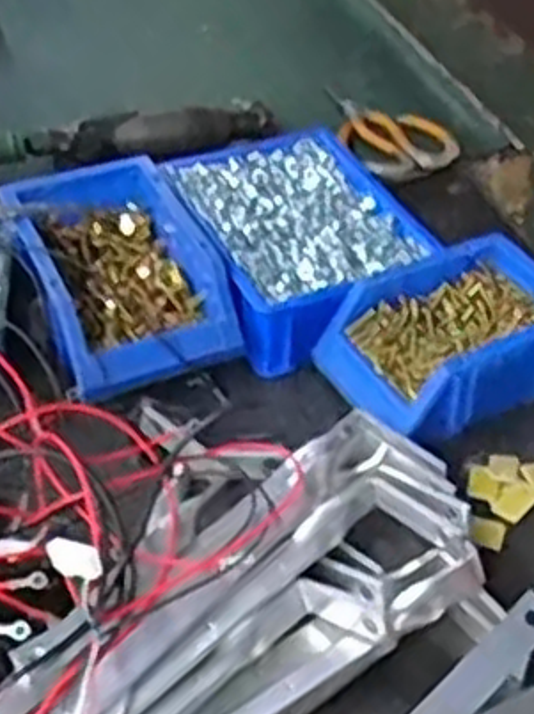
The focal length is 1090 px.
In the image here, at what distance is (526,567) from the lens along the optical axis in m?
0.633

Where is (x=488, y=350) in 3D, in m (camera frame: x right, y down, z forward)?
(0.138, -0.004, 0.669)

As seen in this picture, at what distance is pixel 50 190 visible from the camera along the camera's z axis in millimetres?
794

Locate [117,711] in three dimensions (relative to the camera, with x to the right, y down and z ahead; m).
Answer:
(-0.071, 0.170, 0.531)

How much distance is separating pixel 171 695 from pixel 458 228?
525 mm

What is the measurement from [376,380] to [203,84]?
0.496m

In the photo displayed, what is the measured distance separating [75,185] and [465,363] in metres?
0.320

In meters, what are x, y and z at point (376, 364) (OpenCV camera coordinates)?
(0.071, 0.005, 0.700)

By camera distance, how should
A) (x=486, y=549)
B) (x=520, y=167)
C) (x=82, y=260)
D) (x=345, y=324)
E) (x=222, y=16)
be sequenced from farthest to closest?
(x=222, y=16), (x=520, y=167), (x=82, y=260), (x=345, y=324), (x=486, y=549)

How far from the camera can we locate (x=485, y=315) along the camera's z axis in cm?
72.8

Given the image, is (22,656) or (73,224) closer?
(22,656)

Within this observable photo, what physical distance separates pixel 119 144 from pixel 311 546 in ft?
1.507

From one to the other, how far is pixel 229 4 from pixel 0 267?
55.2cm

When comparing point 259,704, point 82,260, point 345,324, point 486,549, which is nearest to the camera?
point 259,704

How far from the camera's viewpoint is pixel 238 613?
0.572 metres

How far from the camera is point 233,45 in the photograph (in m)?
1.133

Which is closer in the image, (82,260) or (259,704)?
(259,704)

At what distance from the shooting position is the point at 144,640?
0.554 m

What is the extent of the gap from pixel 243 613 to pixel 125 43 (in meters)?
0.742

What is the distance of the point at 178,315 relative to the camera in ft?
2.476

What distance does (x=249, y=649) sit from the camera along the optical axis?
56.3 cm

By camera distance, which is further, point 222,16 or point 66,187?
point 222,16

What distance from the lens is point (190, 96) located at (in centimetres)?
106.4
